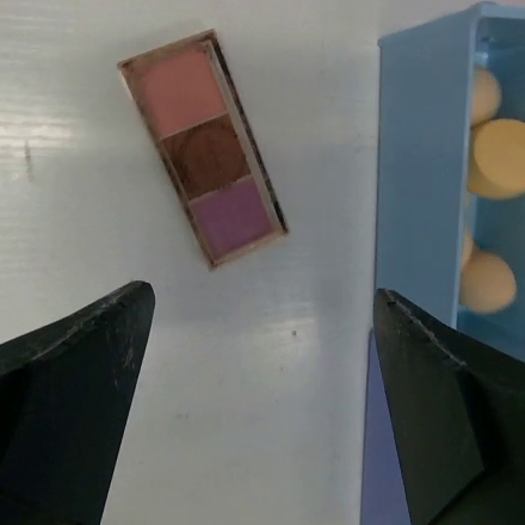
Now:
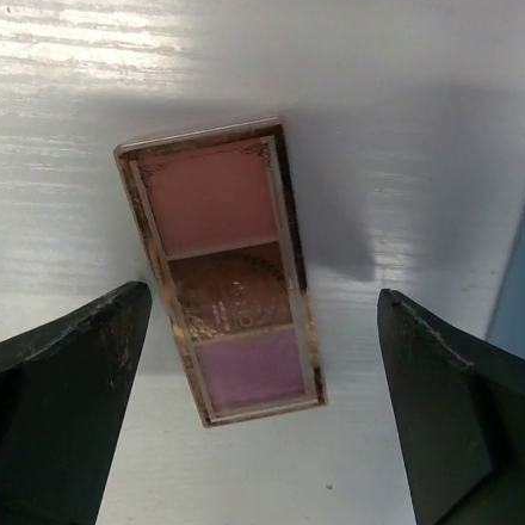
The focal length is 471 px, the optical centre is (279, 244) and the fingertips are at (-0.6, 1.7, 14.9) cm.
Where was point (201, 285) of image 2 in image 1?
[187, 151]
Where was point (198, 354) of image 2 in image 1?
[195, 210]
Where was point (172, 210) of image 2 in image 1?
[160, 99]
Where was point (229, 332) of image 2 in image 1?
[211, 187]
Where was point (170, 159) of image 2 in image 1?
[151, 63]
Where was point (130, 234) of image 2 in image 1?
[133, 124]
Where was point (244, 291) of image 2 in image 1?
[215, 151]
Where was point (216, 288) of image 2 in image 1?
[197, 151]
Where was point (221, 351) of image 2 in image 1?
[209, 204]
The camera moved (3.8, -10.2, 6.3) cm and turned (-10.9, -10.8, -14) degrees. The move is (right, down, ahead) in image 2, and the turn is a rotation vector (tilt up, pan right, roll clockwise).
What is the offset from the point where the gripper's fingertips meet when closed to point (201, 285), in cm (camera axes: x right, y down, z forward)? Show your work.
Same point in image 1: (187, 151)
Lens distortion: small
With the camera's turn undone = (187, 151) rotated by (10.9, 10.8, 14) degrees = (311, 46)
Shift in y = 46 - 285 = -239 px
Pixels from centre = 46 - 244 = -198 px
Depth = (focal length * move down - pixels from centre * move ahead) / shift = (471 * (-10.2) - (-198) * 6.3) / (-239) = (-4804.2 - (-1247.4)) / (-239) = -3556.8 / (-239) = 14.9 cm
Right of the camera = (x - centre x) * depth / focal length = (201 - 279) * 14.9 / 471 = -2.5 cm
Down from the camera = (y - centre y) * depth / focal length = (285 - 244) * 14.9 / 471 = 1.3 cm
Offset = (right, down, depth) - fingertips = (-2.5, 1.3, 14.9) - (-0.6, 1.7, 14.9) = (-1.9, -0.4, 0.0) cm
Between the fingers? yes
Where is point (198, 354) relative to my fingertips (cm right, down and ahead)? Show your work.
Same point in image 1: (195, 210)
Lens distortion: small
With the camera's turn undone = (195, 210) rotated by (10.9, 10.8, 14) degrees = (305, 110)
Shift in y = 110 - 354 = -244 px
Pixels from centre = 110 - 244 = -134 px
Depth = (focal length * move down - pixels from centre * move ahead) / shift = (471 * (-10.2) - (-134) * 6.3) / (-244) = (-4804.2 - (-844.2)) / (-244) = -3960 / (-244) = 16.2 cm
Right of the camera = (x - centre x) * depth / focal length = (198 - 279) * 16.2 / 471 = -2.8 cm
Down from the camera = (y - centre y) * depth / focal length = (354 - 244) * 16.2 / 471 = 3.8 cm
Offset = (right, down, depth) - fingertips = (-2.8, 3.8, 16.2) - (-0.6, 1.7, 14.9) = (-2.2, 2.1, 1.3) cm
Between the fingers? no
